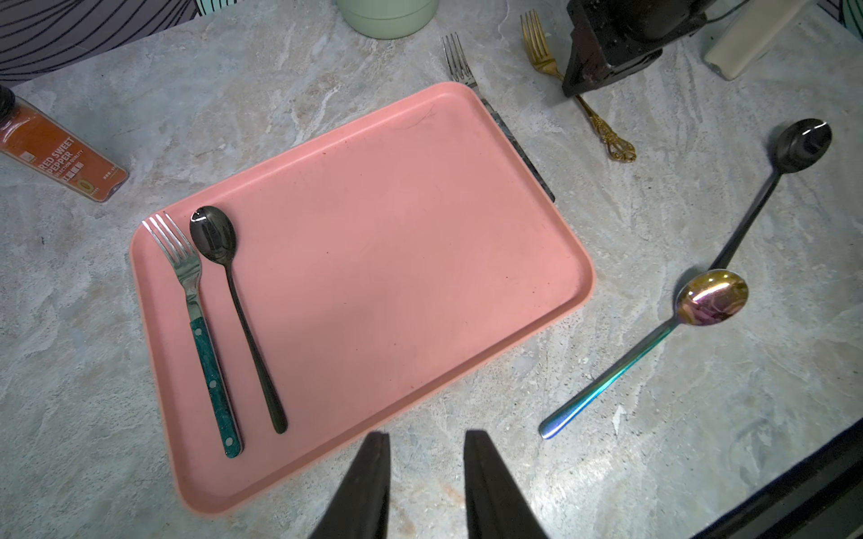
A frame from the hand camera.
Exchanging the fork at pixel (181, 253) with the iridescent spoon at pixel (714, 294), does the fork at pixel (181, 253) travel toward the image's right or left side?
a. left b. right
b
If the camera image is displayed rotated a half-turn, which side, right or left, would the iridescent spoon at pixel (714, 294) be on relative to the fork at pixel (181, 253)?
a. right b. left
b
